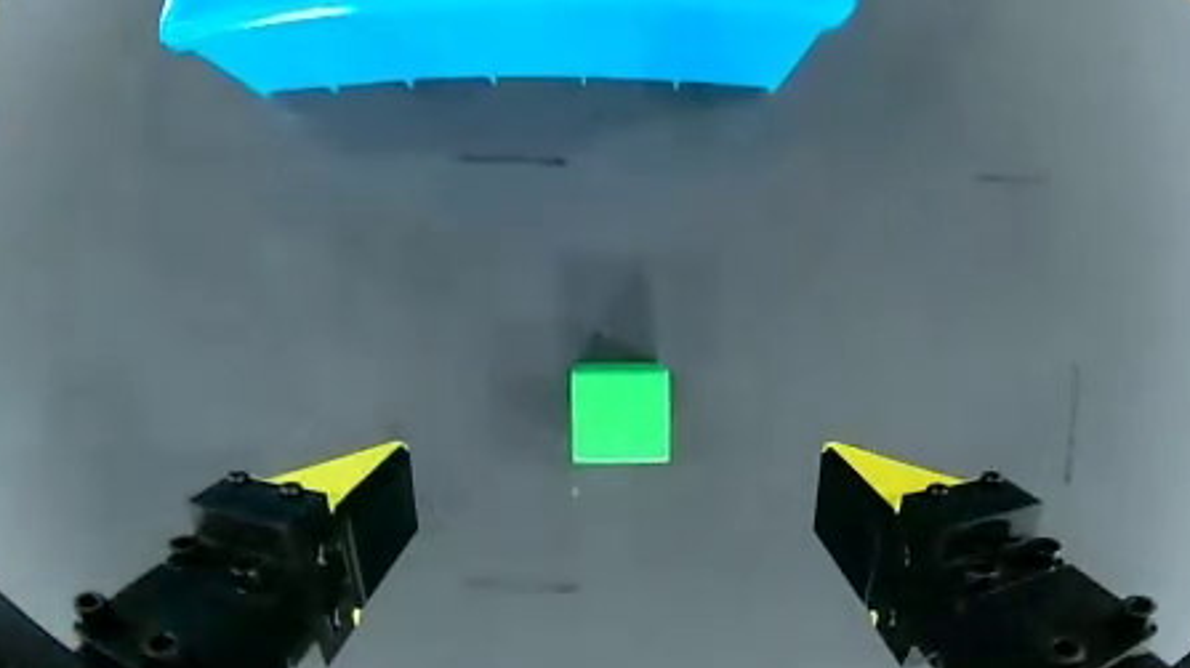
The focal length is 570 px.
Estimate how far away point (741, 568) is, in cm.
18.5
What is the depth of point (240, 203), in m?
0.189
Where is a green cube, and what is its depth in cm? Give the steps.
Position in the image: (621, 400)
Edges: (571, 413), (669, 413)
Span in pixels = 669 - 571 = 98 px
Physical span ≈ 2.9 cm
Depth = focal length × physical span / span in pixels = 570 × 2.9 / 98 = 16.9 cm
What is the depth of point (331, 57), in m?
0.165
